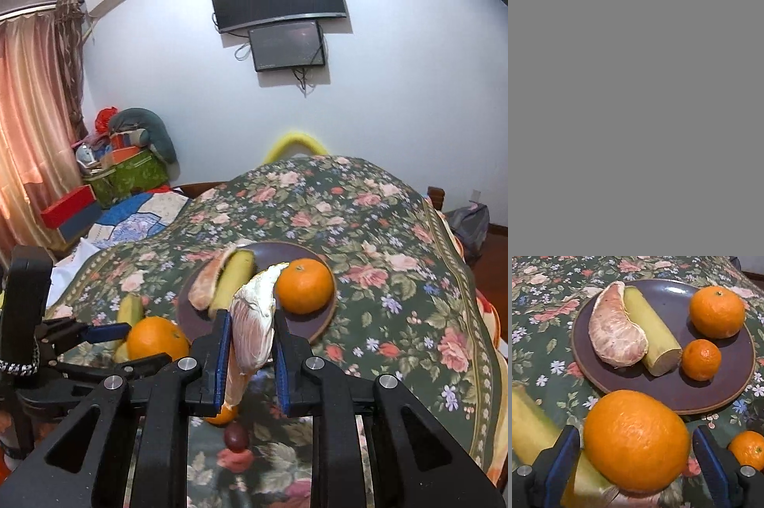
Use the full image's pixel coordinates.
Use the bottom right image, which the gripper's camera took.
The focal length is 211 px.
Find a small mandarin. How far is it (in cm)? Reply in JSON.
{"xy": [701, 359], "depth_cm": 17.0}
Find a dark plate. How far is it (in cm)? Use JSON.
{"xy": [667, 394], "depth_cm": 17.9}
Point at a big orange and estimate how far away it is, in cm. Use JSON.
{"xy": [636, 440], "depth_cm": 9.7}
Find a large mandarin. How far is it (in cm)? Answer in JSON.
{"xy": [717, 312], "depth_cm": 19.5}
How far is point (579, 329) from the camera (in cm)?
20.5
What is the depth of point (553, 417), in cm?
15.6
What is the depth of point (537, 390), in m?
0.168
